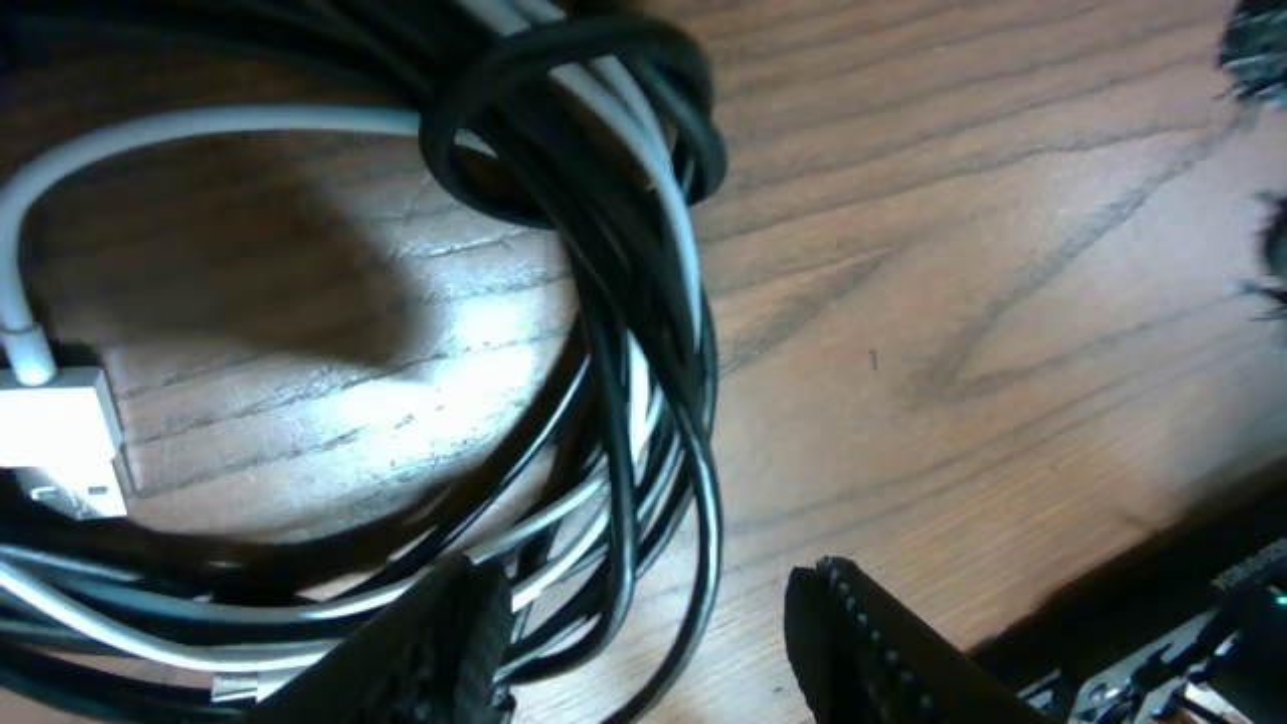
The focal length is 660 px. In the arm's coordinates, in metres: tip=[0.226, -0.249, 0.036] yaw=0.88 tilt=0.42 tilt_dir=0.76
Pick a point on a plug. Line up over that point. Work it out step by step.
Plug: pixel (61, 423)
Going straight down, the gripper lands at: (553, 432)
Gap right in the picture ≈ -0.073 m
Gap up in the picture ≈ 0.022 m
Picture right, in the arm's axes = (cos(yaw), sin(yaw)) = (cos(0.88), sin(0.88)) = (0.637, 0.771)
Picture up, in the arm's axes = (-sin(yaw), cos(yaw)) = (-0.771, 0.637)
Move = gap right × picture right + gap up × picture up = -0.073 × (0.637, 0.771) + 0.022 × (-0.771, 0.637) = (-0.063, -0.042) m
Target = tip + move = (0.226, -0.249) + (-0.063, -0.042) = (0.163, -0.291) m
Length of the move = √((-0.063)² + (-0.042)²) = 0.076 m
Lined up before the move (within 0.02 m)? 0.076 ≥ 0.02, so no
